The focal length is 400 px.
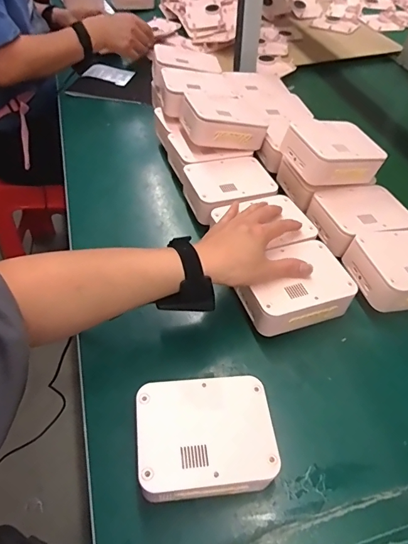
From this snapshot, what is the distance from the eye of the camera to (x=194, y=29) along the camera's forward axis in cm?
106.9

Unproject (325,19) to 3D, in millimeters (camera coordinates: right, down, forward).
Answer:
(348, -723, 1159)

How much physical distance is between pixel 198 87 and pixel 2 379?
22.95 inches

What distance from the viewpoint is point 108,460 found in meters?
0.417

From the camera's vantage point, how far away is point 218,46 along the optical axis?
1007 mm

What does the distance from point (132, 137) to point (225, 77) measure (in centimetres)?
21.5

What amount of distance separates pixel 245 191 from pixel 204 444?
366 mm

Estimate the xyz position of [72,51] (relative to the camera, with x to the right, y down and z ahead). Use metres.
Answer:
(-0.285, -0.479, 0.878)

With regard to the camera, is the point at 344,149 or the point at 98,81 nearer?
the point at 344,149

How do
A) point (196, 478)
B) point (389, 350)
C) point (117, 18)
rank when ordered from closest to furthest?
1. point (196, 478)
2. point (389, 350)
3. point (117, 18)

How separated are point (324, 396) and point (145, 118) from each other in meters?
0.666

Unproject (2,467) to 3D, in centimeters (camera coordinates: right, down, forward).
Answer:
(-30.8, 29.9, 61.9)

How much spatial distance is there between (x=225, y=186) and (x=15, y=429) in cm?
50.5

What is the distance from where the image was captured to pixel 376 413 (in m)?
0.437

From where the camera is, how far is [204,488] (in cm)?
35.3

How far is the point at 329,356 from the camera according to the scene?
48.0 cm

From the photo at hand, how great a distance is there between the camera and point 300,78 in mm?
986

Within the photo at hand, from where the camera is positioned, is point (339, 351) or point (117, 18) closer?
point (339, 351)

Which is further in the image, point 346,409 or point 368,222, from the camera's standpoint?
point 368,222

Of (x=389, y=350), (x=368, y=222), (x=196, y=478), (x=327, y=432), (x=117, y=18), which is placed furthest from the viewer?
(x=117, y=18)

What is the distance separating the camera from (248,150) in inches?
26.39

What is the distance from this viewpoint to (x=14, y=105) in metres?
0.961

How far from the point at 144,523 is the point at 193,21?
1149 millimetres
